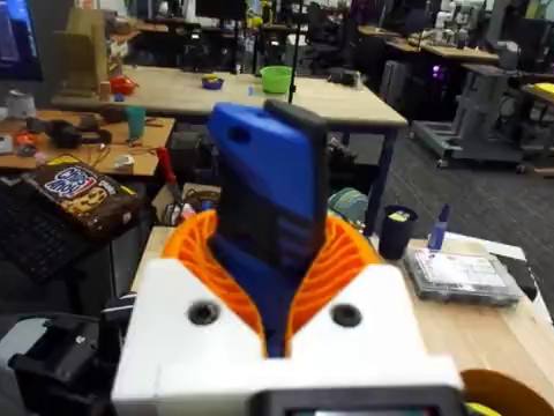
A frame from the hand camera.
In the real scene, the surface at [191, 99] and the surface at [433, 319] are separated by 6.0 ft, point to point.
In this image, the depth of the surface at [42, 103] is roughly 6.5 ft.
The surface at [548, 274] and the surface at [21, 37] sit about 9.1 ft from each other.
